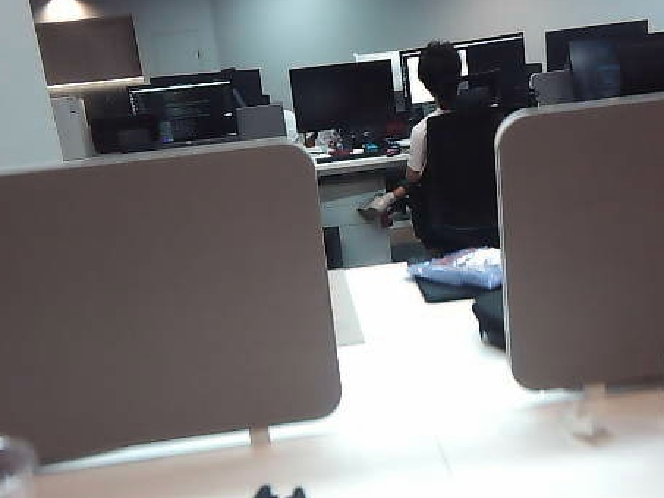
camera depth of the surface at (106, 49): 6249 mm.
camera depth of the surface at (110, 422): 748 mm.
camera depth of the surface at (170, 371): 734 mm.
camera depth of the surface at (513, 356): 767 mm.
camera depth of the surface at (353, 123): 4290 mm.
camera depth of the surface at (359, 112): 4289 mm.
